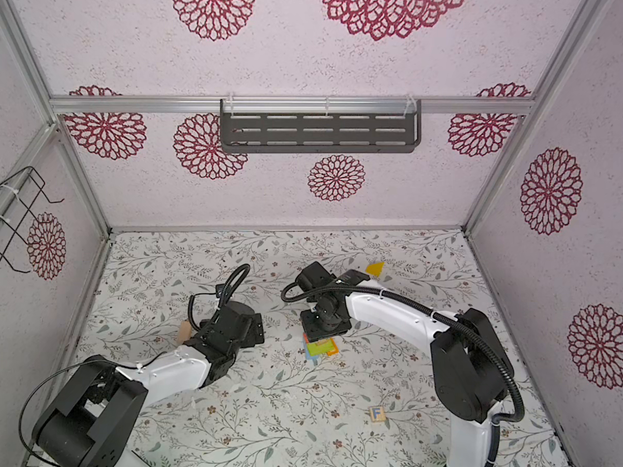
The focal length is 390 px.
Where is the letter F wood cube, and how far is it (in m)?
(377, 414), 0.857 m
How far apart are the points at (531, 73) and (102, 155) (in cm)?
110.6
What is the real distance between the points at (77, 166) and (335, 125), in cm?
70.9
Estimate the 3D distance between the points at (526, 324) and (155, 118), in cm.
112.0
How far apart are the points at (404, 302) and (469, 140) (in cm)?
69.4
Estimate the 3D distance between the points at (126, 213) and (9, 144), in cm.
42.6
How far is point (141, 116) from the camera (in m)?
0.99
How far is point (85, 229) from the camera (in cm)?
118.1
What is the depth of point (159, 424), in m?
0.85
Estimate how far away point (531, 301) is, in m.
1.00
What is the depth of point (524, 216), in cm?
103.3
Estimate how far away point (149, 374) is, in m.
0.52
